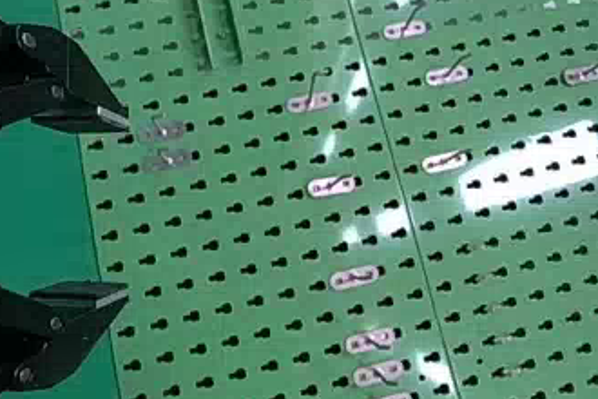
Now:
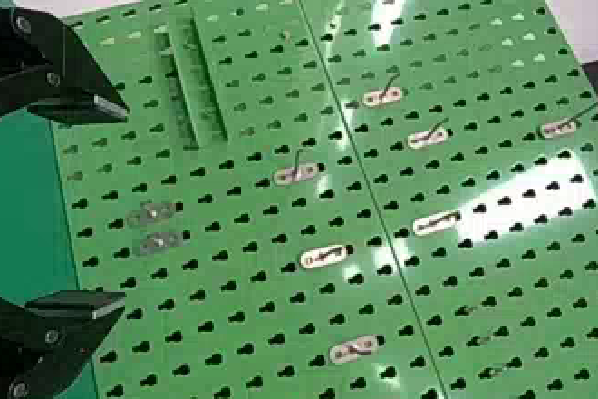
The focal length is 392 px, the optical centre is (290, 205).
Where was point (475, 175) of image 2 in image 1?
[491, 117]
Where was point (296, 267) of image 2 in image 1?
[303, 194]
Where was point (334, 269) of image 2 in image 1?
[341, 201]
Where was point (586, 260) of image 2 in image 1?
[593, 209]
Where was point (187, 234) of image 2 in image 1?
[196, 155]
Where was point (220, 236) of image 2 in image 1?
[229, 159]
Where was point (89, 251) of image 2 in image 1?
[99, 165]
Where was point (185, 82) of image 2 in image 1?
[202, 0]
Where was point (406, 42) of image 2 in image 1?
out of view
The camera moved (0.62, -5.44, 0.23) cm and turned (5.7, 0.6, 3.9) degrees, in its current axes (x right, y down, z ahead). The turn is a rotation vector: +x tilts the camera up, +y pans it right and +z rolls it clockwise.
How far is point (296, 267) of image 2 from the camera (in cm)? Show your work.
Same point in image 1: (303, 194)
Lens distortion: small
Without the rotation = (303, 194) rotated by (-5.7, -0.6, -3.9) degrees = (299, 232)
Parallax in y = 232 - 267 = -35 px
Pixels from centre = 232 - 205 = 27 px
Depth = (focal length * move down - pixels from centre * move ahead) / parallax = (392 * (-5.44) - 27 * 0.23) / (-35) = (-2132.48 - 6.21) / (-35) = -2138.69 / (-35) = 61.1 cm
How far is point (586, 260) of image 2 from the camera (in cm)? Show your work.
Same point in image 1: (593, 209)
Lens distortion: small
Without the rotation = (593, 209) rotated by (-5.7, -0.6, -3.9) degrees = (588, 227)
Parallax in y = 227 - 260 = -33 px
Pixels from centre = 227 - 205 = 22 px
Depth = (focal length * move down - pixels from centre * move ahead) / parallax = (392 * (-5.44) - 22 * 0.23) / (-33) = (-2132.48 - 5.06) / (-33) = -2137.54 / (-33) = 64.8 cm
